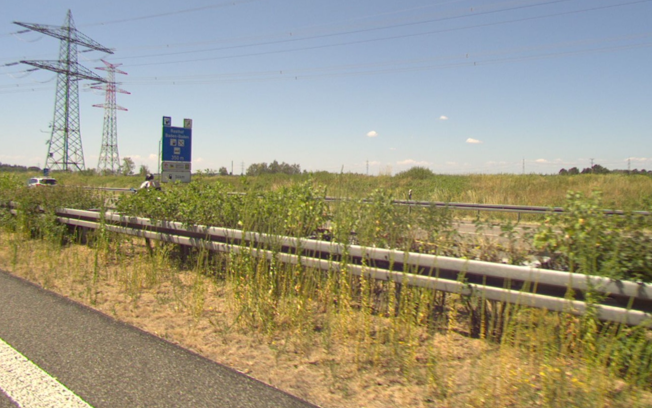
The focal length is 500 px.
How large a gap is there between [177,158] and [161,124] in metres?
3.56

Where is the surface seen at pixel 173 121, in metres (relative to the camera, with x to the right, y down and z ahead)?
(-14.19, -7.53, 46.82)

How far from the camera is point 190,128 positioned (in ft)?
159

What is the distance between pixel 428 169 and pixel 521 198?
25.5 ft

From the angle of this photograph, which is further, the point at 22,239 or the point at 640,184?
the point at 640,184

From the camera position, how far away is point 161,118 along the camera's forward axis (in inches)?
1814

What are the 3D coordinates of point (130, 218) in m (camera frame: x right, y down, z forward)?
(-3.13, 0.22, 8.19)

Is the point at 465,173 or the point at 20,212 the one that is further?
the point at 465,173

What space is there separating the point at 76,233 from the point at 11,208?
7.30 feet

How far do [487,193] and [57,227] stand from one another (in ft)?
73.1

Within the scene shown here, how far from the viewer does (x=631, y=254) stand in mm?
3320

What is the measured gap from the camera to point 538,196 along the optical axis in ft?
83.5

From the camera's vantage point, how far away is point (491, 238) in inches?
174

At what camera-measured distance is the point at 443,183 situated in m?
29.7

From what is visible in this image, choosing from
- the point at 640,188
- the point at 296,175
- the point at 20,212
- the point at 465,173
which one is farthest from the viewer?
the point at 296,175

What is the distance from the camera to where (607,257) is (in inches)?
150

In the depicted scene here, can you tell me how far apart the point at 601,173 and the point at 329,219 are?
2432 cm

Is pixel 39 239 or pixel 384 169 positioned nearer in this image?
pixel 39 239

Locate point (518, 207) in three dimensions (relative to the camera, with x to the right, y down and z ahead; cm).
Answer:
(864, 13, 2200)

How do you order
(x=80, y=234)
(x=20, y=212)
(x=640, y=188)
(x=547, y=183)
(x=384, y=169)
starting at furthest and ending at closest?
(x=384, y=169) → (x=547, y=183) → (x=640, y=188) → (x=20, y=212) → (x=80, y=234)

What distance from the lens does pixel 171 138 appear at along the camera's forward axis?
1864 inches

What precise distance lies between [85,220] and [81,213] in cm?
14

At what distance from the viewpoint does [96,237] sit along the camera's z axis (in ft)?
38.3
